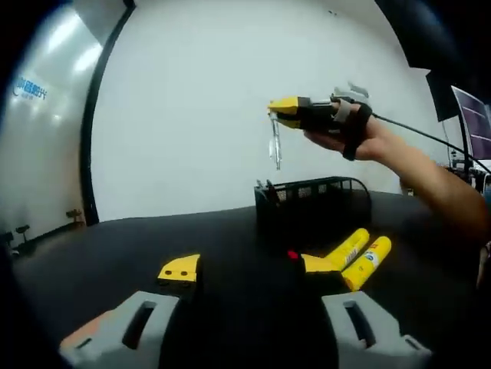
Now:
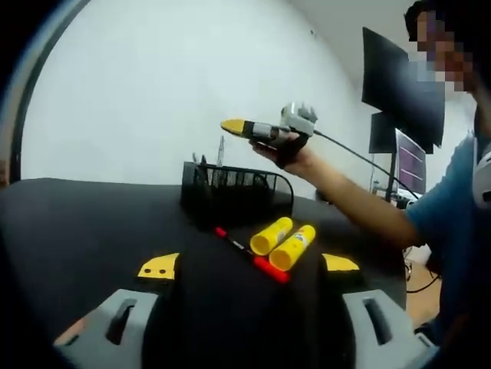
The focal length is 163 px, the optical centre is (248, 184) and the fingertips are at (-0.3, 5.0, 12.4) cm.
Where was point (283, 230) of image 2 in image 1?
[356, 246]
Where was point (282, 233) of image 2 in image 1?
[355, 250]
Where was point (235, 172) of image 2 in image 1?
[308, 187]
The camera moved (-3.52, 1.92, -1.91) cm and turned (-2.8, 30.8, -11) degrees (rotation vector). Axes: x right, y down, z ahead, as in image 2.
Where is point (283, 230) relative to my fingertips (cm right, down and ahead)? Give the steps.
In image 1: (356, 246)
Lens distortion: too large to triangulate
Estimated depth ≈ 23.7 cm
Right of the camera ≈ 5.2 cm
Down from the camera ≈ 6.9 cm
Offset = (right, down, depth) − fingertips = (5.2, 6.9, 23.7) − (-0.3, 5.0, 12.4) = (5.5, 1.9, 11.3) cm
If I closed now, would that point be between the fingertips? no
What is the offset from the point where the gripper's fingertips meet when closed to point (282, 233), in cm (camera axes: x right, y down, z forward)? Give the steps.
In image 1: (355, 250)
Lens distortion: too large to triangulate
Estimated depth ≈ 23.0 cm
Right of the camera ≈ 5.0 cm
Down from the camera ≈ 7.2 cm
Offset = (right, down, depth) − fingertips = (5.0, 7.2, 23.0) − (-0.3, 5.0, 12.4) = (5.3, 2.2, 10.6) cm
If I closed now, would that point be between the fingertips? no
